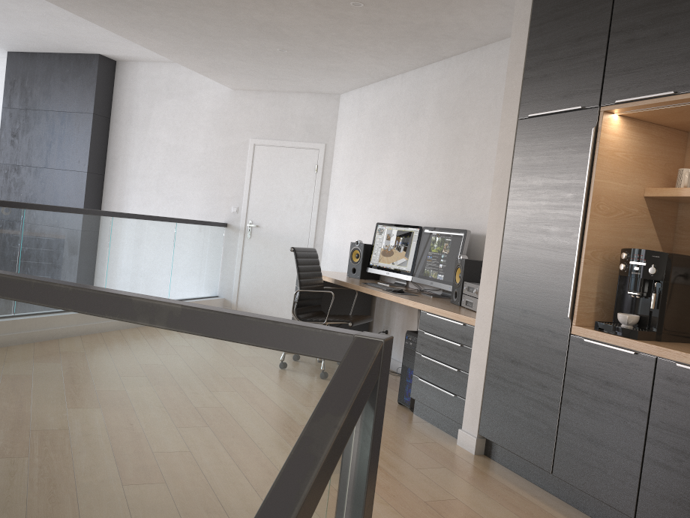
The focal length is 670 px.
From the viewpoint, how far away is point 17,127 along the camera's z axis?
8757 mm

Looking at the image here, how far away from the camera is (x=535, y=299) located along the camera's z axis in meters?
3.44

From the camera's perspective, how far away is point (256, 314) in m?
1.20

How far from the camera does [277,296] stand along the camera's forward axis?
780cm

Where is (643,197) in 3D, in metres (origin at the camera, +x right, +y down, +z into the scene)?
(1.48, -0.31, 3.28)

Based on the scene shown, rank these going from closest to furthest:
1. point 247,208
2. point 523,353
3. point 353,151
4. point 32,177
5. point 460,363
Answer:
point 523,353, point 460,363, point 353,151, point 247,208, point 32,177

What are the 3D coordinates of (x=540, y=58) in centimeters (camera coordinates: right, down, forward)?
(105, -108, 357)

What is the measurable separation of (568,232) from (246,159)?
209 inches

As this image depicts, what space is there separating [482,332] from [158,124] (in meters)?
5.93

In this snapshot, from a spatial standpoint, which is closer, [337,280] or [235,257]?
[337,280]

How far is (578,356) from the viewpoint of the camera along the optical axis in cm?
313

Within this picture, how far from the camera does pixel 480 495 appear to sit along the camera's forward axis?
316 centimetres

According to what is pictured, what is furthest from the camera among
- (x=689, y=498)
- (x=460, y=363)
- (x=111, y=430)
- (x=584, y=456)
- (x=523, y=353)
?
(x=460, y=363)

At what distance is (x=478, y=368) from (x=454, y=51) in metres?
2.74

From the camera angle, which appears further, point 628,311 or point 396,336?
point 396,336

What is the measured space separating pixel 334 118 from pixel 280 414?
21.8ft

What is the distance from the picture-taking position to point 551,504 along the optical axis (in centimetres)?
314

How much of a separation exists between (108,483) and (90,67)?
8072mm

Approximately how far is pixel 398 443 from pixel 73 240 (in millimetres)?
3484

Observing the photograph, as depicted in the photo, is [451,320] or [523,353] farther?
[451,320]

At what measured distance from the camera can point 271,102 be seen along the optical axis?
7.83 metres

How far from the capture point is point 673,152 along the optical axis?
334cm

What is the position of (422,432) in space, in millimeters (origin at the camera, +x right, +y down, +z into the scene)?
(478, 1063, 4087)
